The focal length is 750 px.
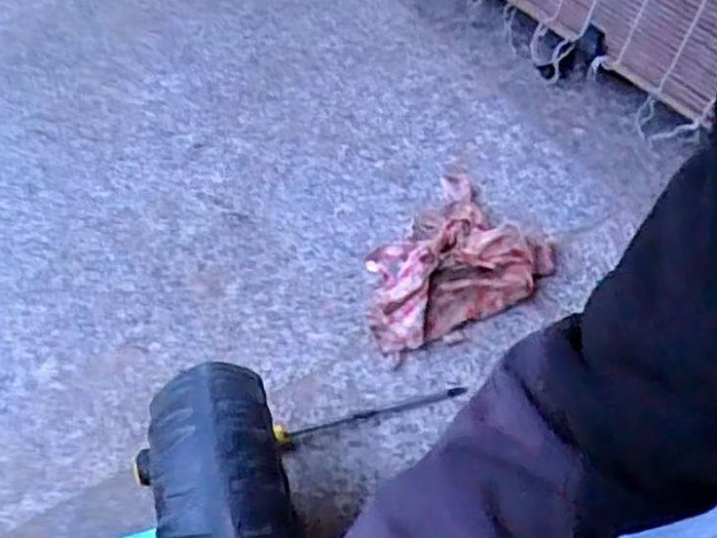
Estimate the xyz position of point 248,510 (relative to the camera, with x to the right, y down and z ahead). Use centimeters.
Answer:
(-5.0, 10.9, 33.7)

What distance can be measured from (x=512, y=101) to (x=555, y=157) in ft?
0.28

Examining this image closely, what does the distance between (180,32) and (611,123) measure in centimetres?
48.5

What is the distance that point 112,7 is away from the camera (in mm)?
863

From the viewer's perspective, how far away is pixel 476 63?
0.82 m

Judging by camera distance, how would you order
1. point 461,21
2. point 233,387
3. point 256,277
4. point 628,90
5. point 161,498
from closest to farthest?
point 161,498
point 233,387
point 256,277
point 628,90
point 461,21

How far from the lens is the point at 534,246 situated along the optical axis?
63.1cm

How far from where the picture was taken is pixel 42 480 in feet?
1.80

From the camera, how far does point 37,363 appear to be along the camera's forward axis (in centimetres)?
60.5

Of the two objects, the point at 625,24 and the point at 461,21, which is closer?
the point at 625,24

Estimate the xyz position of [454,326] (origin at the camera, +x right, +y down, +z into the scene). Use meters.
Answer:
(0.079, 0.047, 0.616)

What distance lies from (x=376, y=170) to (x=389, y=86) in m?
0.13

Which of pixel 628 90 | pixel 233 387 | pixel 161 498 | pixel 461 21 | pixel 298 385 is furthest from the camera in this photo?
pixel 461 21

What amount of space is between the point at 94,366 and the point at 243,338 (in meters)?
0.12

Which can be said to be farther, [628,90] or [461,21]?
[461,21]

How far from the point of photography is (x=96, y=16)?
33.96 inches

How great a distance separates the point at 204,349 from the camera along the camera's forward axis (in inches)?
24.35

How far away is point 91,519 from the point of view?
0.53 meters

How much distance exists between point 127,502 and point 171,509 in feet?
0.74

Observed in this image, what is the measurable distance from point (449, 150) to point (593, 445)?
0.51m

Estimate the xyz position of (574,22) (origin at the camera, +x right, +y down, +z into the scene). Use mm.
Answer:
(219, -250, 758)

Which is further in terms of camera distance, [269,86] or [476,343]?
[269,86]

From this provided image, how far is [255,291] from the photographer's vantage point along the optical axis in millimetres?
651
